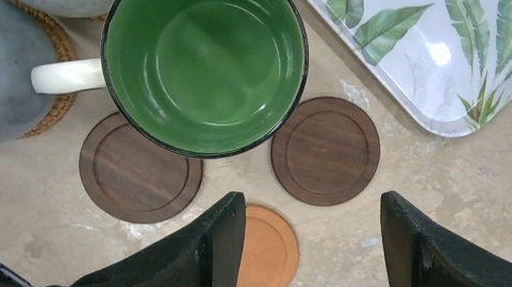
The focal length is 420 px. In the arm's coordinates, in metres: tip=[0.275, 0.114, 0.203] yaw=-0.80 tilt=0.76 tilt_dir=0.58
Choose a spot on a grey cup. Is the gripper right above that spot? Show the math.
Grey cup: pixel (9, 43)
Where the gripper would land: (274, 140)
Error right in the image ≈ -0.147 m
Error up in the image ≈ 0.066 m
Image right, in the arm's axes = (cos(yaw), sin(yaw)) = (cos(-0.80), sin(-0.80)) = (0.697, -0.717)
Image up, in the arm's axes = (-sin(yaw), cos(yaw)) = (0.717, 0.697)
Move = error right * image right + error up * image up = -0.147 * (0.697, -0.717) + 0.066 * (0.717, 0.697) = (-0.055, 0.151) m
Target = tip + move = (0.275, 0.114) + (-0.055, 0.151) = (0.220, 0.265) m
Length of the move = sqrt((-0.055)^2 + 0.151^2) = 0.161 m
Lined up (within 0.02 m)? 0.161 >= 0.02, so no
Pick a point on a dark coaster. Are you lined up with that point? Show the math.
Dark coaster: pixel (326, 149)
Where the gripper would land: (274, 140)
Error right in the image ≈ 0.042 m
Error up in the image ≈ -0.009 m
Image right, in the arm's axes = (cos(yaw), sin(yaw)) = (cos(-0.80), sin(-0.80)) = (0.697, -0.717)
Image up, in the arm's axes = (-sin(yaw), cos(yaw)) = (0.717, 0.697)
Move = error right * image right + error up * image up = 0.042 * (0.697, -0.717) + (-0.009) * (0.717, 0.697) = (0.023, -0.036) m
Target = tip + move = (0.275, 0.114) + (0.023, -0.036) = (0.298, 0.078) m
Length of the move = sqrt(0.023^2 + (-0.036)^2) = 0.043 m
Lined up (within 0.02 m)? 0.043 >= 0.02, so no
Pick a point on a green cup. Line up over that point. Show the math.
Green cup: pixel (203, 63)
Where the gripper would land: (274, 140)
Error right in the image ≈ -0.051 m
Error up in the image ≈ 0.059 m
Image right, in the arm's axes = (cos(yaw), sin(yaw)) = (cos(-0.80), sin(-0.80)) = (0.697, -0.717)
Image up, in the arm's axes = (-sin(yaw), cos(yaw)) = (0.717, 0.697)
Move = error right * image right + error up * image up = -0.051 * (0.697, -0.717) + 0.059 * (0.717, 0.697) = (0.007, 0.078) m
Target = tip + move = (0.275, 0.114) + (0.007, 0.078) = (0.282, 0.192) m
Length of the move = sqrt(0.007^2 + 0.078^2) = 0.078 m
Lined up already (within 0.02 m)? 0.078 >= 0.02, so no
